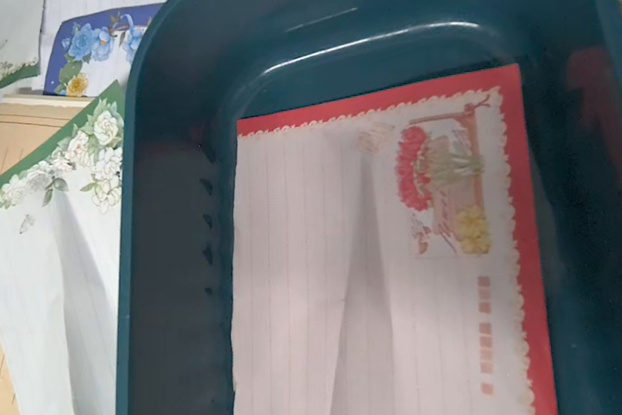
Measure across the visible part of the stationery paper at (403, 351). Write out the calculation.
Real size ≈ 12.1 cm
Opposite edges: (234, 370), (547, 335)
Size in pixels = √((547 - 234)² + (370 - 335)²) = 315 px
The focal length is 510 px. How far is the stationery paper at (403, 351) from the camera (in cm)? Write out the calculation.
Distance from the camera = focal length × real size / size in pixels = 510 × 12.1 / 315 = 19.6 cm
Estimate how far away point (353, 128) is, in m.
0.226
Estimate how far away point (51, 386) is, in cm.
25.6
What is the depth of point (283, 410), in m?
0.207
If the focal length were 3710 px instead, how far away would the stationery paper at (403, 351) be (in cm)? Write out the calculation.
Distance from the camera = focal length × real size / size in pixels = 3710 × 12.1 / 315 = 142.5 cm
